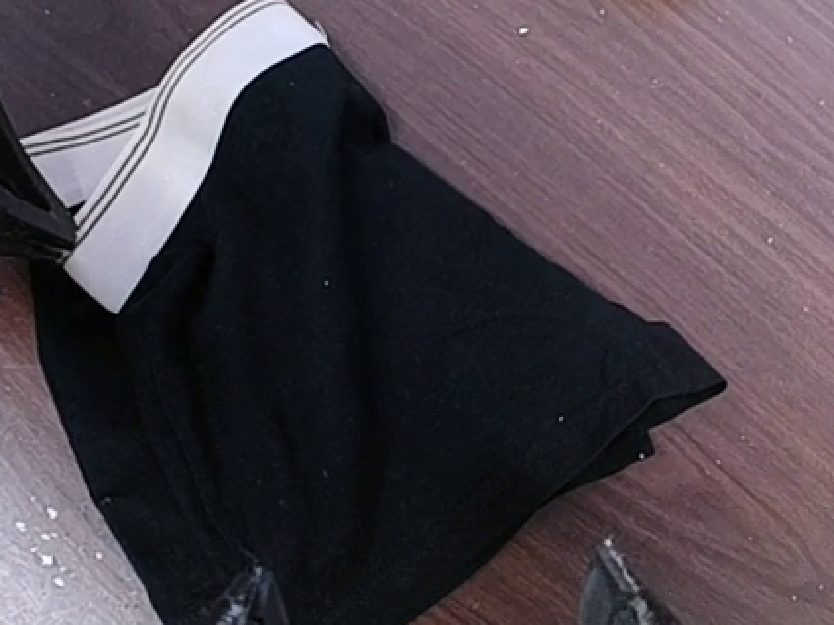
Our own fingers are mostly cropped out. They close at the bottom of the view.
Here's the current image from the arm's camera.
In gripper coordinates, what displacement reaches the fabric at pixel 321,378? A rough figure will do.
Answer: left by 0.04 m, down by 0.04 m, forward by 0.13 m
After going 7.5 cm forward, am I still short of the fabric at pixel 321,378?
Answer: yes
